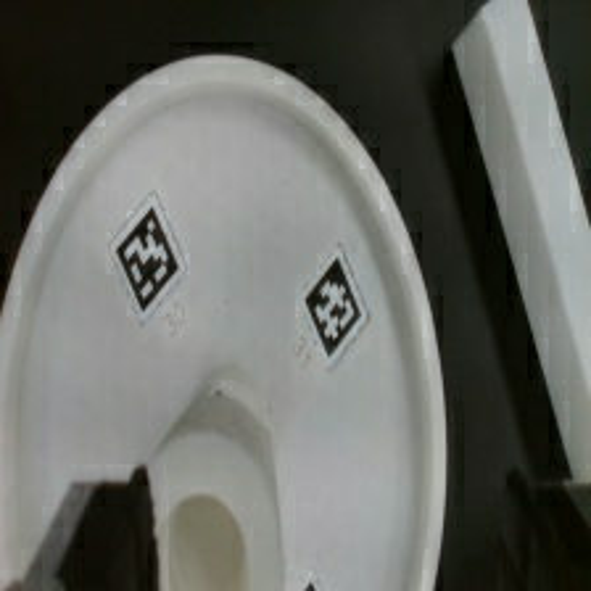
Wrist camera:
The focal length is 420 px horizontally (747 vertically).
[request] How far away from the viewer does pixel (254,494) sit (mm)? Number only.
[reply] 109
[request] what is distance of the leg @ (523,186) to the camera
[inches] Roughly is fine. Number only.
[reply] 8
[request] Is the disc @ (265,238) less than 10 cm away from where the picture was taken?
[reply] no
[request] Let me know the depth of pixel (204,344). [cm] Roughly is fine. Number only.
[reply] 20
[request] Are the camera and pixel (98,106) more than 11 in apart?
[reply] no
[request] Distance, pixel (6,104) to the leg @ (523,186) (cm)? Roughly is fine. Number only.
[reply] 24
